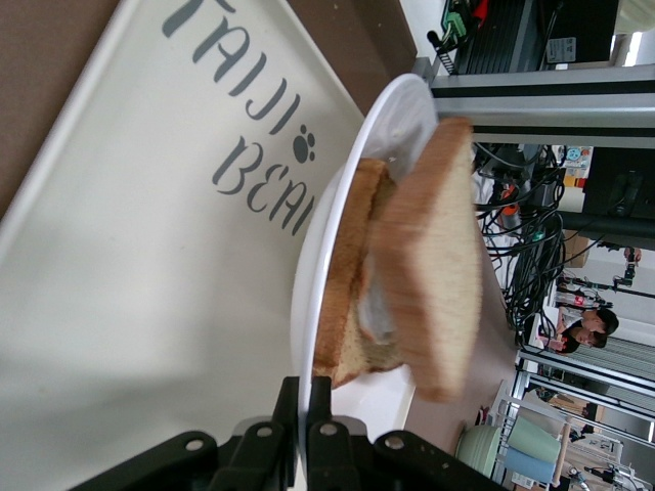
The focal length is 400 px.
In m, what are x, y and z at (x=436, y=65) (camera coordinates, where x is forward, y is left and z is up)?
(0.311, -0.083, 0.146)

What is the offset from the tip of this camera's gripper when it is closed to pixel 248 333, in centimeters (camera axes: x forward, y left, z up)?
(3.9, 3.2, 1.9)

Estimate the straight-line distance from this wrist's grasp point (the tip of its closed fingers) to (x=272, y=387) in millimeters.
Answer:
71

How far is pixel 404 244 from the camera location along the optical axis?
0.151 meters

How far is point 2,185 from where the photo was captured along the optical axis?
111 millimetres

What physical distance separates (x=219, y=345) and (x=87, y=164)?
99 mm

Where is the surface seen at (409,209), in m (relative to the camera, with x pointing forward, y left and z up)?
(0.164, -0.033, 0.017)

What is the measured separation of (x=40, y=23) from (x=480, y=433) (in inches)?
32.02

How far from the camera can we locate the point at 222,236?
17.9cm

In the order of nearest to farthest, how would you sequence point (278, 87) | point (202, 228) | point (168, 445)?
point (168, 445) < point (202, 228) < point (278, 87)

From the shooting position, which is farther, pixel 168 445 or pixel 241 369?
pixel 241 369

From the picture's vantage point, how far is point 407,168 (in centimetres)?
21.6

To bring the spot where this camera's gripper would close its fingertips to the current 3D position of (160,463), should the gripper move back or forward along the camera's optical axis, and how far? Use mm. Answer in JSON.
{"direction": "back", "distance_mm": 63}

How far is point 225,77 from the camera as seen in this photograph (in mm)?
164

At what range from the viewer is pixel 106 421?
0.483 ft

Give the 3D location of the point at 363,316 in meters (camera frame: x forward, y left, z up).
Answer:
(0.186, -0.015, -0.031)

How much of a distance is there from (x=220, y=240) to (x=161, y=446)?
9.0 cm

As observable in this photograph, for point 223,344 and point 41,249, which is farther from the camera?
point 223,344

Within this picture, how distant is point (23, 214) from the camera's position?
11.4cm

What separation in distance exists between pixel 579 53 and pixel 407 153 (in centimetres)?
35.7

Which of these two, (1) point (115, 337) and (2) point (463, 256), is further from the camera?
(2) point (463, 256)

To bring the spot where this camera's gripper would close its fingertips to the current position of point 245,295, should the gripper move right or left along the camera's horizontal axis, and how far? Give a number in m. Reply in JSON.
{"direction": "left", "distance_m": 0.032}

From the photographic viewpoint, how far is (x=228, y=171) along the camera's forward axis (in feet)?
0.573

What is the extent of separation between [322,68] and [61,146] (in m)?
0.139

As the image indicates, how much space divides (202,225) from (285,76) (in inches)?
3.33

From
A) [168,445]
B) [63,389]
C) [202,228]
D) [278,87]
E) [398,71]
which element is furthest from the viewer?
[398,71]

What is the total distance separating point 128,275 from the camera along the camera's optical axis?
0.144 m
